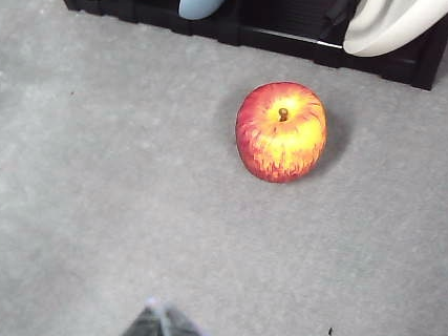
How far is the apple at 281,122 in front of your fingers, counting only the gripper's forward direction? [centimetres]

24 cm

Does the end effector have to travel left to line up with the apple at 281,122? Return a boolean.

false

